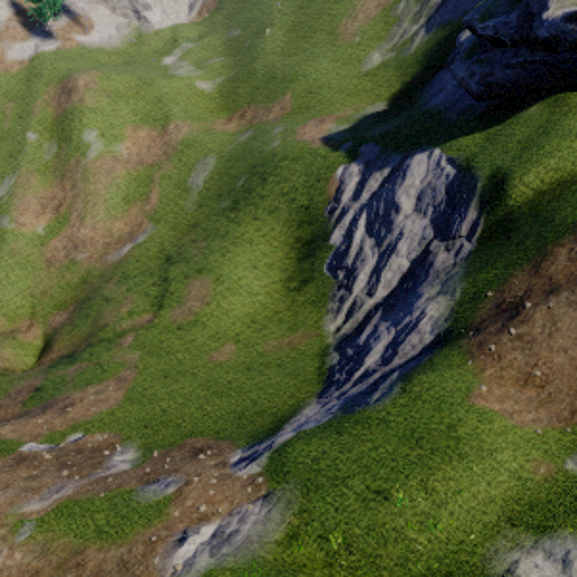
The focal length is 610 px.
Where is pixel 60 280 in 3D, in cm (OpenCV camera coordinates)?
(-1877, -56, 4853)

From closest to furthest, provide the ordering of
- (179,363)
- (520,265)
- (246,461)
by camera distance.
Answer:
(246,461) < (520,265) < (179,363)

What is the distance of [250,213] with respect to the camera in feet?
148

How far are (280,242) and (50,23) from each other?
137 feet

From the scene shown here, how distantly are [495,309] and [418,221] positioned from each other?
9583 millimetres

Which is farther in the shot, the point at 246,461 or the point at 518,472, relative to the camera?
the point at 246,461

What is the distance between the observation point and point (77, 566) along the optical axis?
1996cm

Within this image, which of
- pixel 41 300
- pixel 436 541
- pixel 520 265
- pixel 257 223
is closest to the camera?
pixel 436 541

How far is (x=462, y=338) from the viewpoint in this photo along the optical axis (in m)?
26.1

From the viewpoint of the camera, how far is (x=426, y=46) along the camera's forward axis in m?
51.3

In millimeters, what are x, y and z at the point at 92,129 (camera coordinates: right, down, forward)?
(-18317, -14599, 56221)

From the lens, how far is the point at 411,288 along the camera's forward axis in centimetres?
3276

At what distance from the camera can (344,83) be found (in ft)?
177

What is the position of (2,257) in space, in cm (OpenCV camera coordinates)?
(-2418, -252, 4966)

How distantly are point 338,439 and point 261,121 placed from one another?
37.8 m

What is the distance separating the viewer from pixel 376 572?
1841 centimetres

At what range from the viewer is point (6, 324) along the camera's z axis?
45.9m

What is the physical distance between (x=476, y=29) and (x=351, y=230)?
1291cm

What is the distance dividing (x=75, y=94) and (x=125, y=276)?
78.5ft

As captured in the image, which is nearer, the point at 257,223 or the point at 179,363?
the point at 179,363

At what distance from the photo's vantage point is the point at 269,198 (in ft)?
147

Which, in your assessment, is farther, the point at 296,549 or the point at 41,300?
the point at 41,300

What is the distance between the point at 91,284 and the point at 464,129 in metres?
28.6
